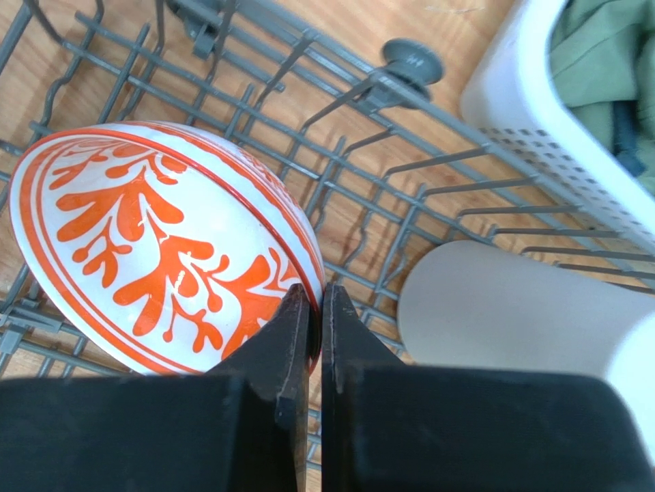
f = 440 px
Of the surface at [209, 361] and the surface at [413, 285], the one sitting further away is the surface at [413, 285].
When the surface at [492, 26] and the surface at [488, 76] are compared by distance to the camera, the closer is the surface at [488, 76].
The depth of the surface at [49, 78] is 21 cm.
Between the surface at [413, 285] and the surface at [492, 26], the distance is 19 cm.
Measured from the camera, the surface at [76, 34] is 21 cm away.
The estimated distance from the surface at [488, 76] to the surface at [224, 346] is 19 cm.
Between the surface at [76, 34] and the surface at [49, 78], the distance is 3 cm.
The surface at [224, 346] is at a depth of 19 cm.
